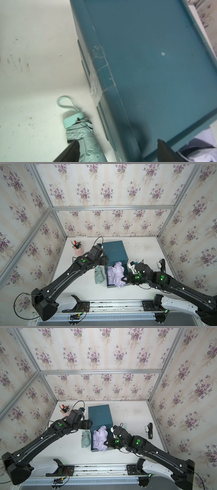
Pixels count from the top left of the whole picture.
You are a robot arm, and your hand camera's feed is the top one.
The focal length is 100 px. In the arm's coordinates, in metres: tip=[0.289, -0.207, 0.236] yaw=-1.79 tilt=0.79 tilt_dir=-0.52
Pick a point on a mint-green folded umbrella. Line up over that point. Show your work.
Mint-green folded umbrella: at (87, 147)
Where the gripper would land: (120, 145)
Error right in the picture ≈ -0.031 m
Error up in the picture ≈ -0.038 m
Picture right, in the arm's axes = (cos(yaw), sin(yaw)) = (cos(-1.79), sin(-1.79)) = (-0.217, -0.976)
Picture up, in the arm's axes = (-sin(yaw), cos(yaw)) = (0.976, -0.217)
Move = error right × picture right + error up × picture up = -0.031 × (-0.217, -0.976) + (-0.038) × (0.976, -0.217) = (-0.030, 0.039) m
Target = tip + move = (0.289, -0.207) + (-0.030, 0.039) = (0.259, -0.168) m
Length of the move = √((-0.030)² + 0.039²) = 0.049 m
Lined up to begin with (within 0.02 m)? 0.049 ≥ 0.02, so no
